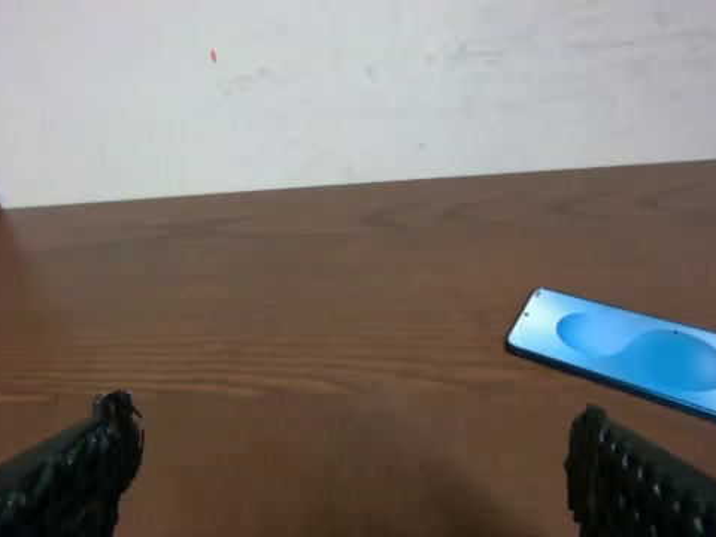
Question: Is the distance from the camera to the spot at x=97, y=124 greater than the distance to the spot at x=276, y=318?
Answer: Yes

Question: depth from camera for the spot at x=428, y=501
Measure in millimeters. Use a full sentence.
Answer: Measured from the camera, the spot at x=428, y=501 is 253 millimetres away.

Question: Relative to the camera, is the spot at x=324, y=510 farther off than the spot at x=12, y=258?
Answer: No

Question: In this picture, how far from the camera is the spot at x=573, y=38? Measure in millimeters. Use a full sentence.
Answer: Seen from the camera, the spot at x=573, y=38 lies at a depth of 514 millimetres.

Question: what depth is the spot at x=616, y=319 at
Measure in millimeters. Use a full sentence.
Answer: The spot at x=616, y=319 appears at a camera distance of 341 millimetres.

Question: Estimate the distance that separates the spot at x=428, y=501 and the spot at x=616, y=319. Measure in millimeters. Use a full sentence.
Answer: The Euclidean distance from the spot at x=428, y=501 to the spot at x=616, y=319 measures 189 millimetres.

